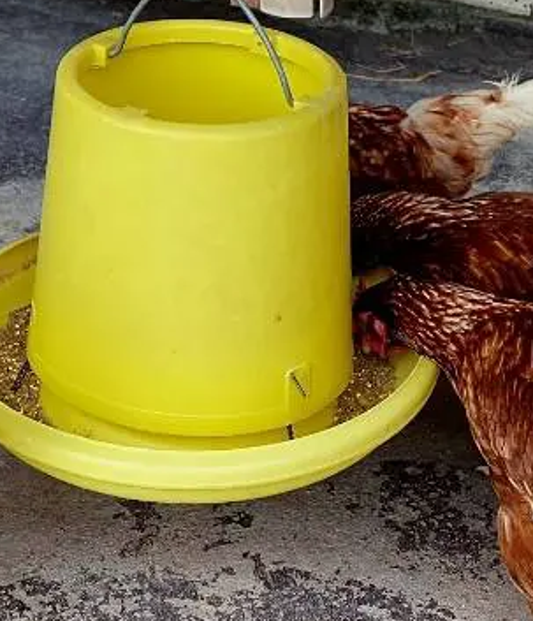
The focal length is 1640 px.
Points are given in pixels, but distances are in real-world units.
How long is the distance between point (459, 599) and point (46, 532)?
729 mm

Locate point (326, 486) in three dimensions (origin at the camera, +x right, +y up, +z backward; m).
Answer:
(0.11, -0.32, -3.01)

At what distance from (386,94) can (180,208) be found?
1860 mm

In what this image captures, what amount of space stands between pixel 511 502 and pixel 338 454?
28cm

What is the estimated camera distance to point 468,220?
3032mm

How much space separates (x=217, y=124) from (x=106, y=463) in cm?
62

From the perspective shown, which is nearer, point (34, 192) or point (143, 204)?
point (143, 204)

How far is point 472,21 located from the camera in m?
4.65

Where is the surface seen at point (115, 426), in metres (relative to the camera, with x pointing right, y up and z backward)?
(-0.25, -0.20, -2.75)

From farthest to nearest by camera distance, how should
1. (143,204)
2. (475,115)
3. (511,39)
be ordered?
(511,39)
(475,115)
(143,204)

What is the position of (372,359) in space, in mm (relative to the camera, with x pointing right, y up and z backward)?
(200, -93, -3105)

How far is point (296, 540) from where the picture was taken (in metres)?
2.87

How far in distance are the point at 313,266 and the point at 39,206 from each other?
4.30ft

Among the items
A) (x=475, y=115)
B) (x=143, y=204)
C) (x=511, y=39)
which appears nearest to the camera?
(x=143, y=204)

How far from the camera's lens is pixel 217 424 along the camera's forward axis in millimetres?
2697

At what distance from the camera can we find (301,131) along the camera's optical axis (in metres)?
2.56

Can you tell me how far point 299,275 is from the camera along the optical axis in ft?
8.73

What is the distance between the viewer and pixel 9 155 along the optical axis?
4060mm

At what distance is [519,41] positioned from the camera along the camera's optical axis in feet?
14.9

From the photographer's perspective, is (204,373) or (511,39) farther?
(511,39)

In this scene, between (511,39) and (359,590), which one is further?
(511,39)

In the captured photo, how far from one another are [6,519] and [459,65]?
6.88 feet

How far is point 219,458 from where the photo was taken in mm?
2535
